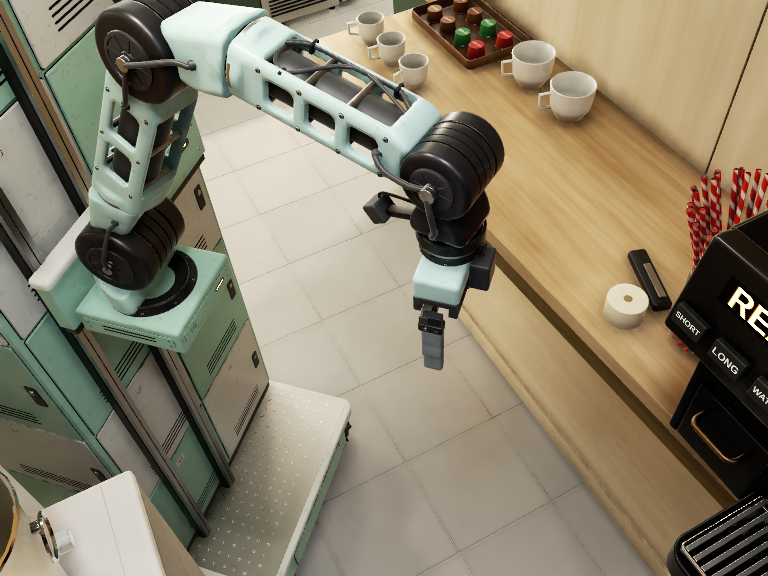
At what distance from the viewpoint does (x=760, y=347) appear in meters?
0.621

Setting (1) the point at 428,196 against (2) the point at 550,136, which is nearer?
(1) the point at 428,196

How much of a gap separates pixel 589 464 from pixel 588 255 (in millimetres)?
1011

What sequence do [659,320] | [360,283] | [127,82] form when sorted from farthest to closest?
[360,283] > [659,320] > [127,82]

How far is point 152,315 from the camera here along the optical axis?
1.087m

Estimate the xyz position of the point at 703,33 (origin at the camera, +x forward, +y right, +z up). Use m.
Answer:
(1.172, 0.518, 0.413)

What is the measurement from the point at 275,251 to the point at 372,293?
16.94 inches

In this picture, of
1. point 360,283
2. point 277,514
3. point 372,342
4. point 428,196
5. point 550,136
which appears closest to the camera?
point 428,196

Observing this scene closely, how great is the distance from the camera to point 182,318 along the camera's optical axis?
42.59 inches

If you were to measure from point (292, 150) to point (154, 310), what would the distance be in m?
2.102

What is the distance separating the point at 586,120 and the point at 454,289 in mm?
859

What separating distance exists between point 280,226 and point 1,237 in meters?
1.810

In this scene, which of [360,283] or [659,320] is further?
[360,283]

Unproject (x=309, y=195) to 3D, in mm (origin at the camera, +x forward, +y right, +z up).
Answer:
(2907, -300, 372)

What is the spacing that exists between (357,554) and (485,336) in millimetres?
781

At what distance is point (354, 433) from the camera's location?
2.203 meters

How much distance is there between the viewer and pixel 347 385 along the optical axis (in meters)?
2.316

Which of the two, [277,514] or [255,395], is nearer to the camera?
[277,514]

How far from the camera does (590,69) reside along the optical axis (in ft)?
4.817

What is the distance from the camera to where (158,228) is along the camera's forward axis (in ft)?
3.366

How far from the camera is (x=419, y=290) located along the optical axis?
70.8 centimetres

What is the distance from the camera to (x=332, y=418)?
2.058m

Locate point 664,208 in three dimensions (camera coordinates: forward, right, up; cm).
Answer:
(124.6, 48.4, 13.7)
